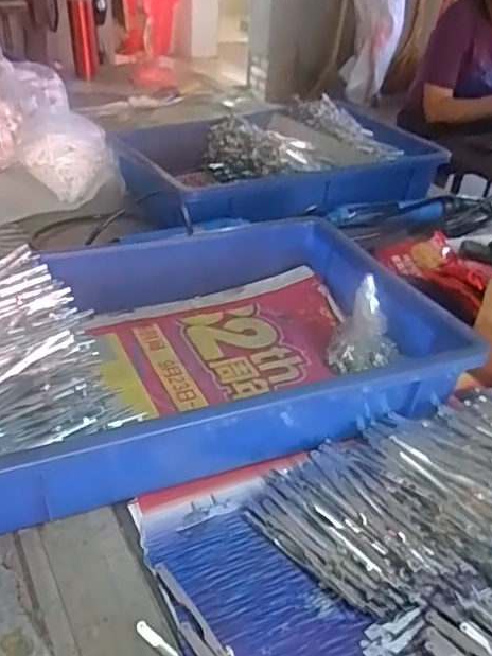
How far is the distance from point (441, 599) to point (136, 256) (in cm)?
43.8

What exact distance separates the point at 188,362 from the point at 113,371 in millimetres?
72

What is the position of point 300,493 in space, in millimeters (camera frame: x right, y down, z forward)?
(40, 121, 431)

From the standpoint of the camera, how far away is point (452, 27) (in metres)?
1.977

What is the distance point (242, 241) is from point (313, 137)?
0.403m

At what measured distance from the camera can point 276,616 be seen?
357 mm

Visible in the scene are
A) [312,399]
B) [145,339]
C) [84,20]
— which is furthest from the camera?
[84,20]

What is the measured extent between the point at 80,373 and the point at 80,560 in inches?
5.91

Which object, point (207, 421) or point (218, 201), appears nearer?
point (207, 421)

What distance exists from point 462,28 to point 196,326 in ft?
5.778

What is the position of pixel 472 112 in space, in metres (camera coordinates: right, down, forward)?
(0.719, -0.674, 2.058)

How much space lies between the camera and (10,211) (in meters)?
0.847

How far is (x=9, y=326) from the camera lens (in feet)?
1.618

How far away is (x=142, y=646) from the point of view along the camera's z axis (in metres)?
0.332

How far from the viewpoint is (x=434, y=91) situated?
2114 mm

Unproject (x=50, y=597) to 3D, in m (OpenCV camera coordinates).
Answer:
(-0.123, 0.169, 0.357)

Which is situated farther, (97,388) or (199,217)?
(199,217)

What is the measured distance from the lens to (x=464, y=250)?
745 mm

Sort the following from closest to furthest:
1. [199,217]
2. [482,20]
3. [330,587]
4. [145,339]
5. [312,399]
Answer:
1. [330,587]
2. [312,399]
3. [145,339]
4. [199,217]
5. [482,20]

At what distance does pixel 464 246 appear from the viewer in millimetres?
747

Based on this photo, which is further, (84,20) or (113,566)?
(84,20)

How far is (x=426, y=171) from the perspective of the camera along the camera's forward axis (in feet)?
3.113

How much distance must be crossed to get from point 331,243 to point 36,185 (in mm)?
485
